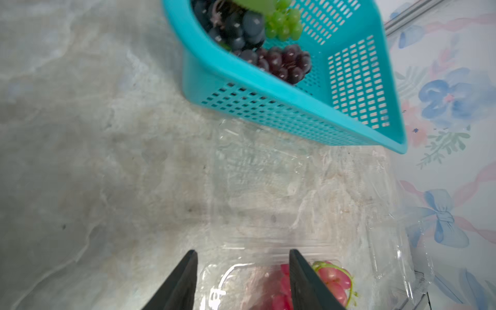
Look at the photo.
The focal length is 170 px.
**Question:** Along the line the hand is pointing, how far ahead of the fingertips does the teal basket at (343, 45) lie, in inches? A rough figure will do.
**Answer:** 13 inches forward.

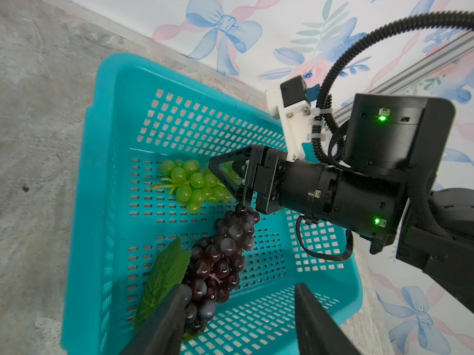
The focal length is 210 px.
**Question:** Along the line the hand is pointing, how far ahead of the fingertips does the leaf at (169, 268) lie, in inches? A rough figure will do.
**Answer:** 3 inches forward.

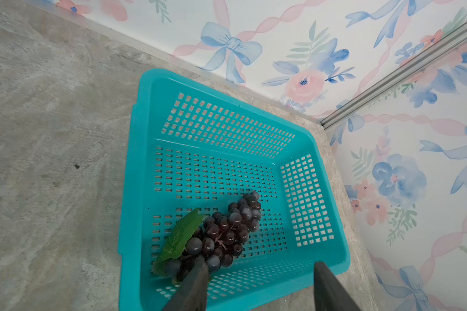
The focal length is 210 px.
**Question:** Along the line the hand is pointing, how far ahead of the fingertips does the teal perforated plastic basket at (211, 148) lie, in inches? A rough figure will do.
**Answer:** 11 inches forward.

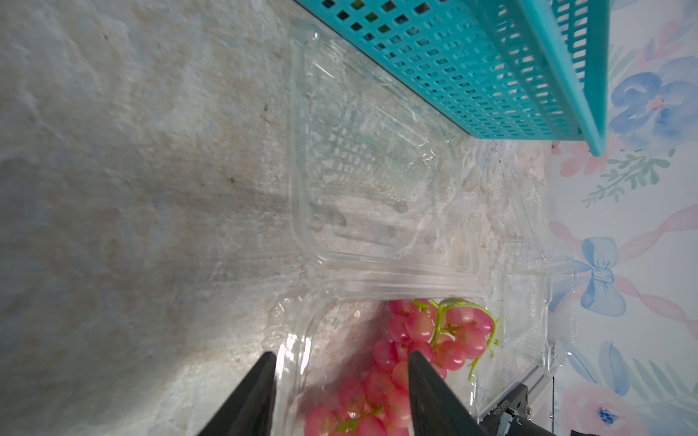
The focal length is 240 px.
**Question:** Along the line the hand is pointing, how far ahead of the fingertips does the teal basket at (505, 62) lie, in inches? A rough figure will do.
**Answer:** 4 inches forward.

